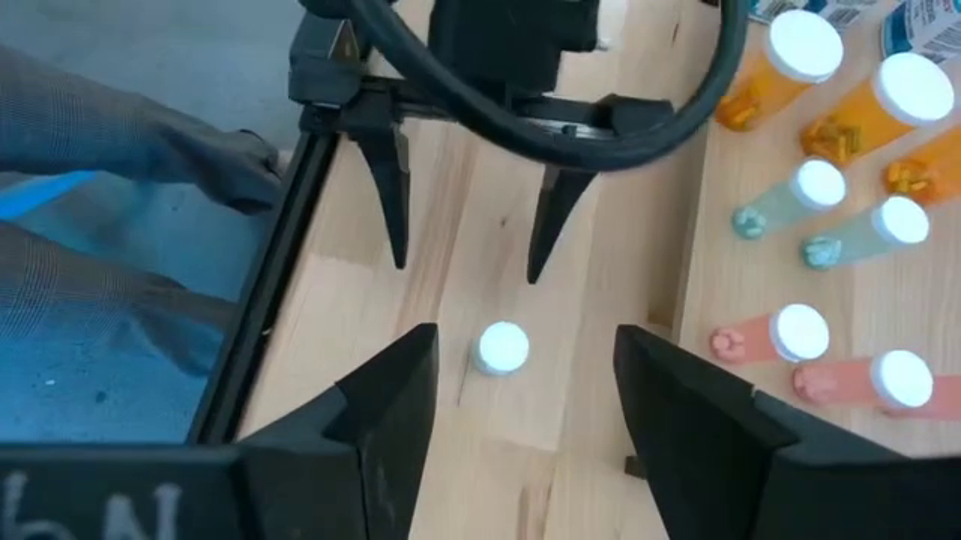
**Question:** Someone sees this photo directly on a screen. Which half, left or right, should they look at to find the orange bottle at (922, 177)?
**Answer:** right

**Question:** Which side of the image, left or right, is nearer to the orange bottle at (922, 177)?
**Answer:** right

**Question:** Were the white cap at (912, 83) exchanged with an item placed at the very middle of the picture, in which direction, right or left, would the item be carried?
**Answer:** right

**Question:** To get farther from the white cap at (912, 83), which way should the gripper slide sideways in the camera's view, left or right?
**Answer:** left

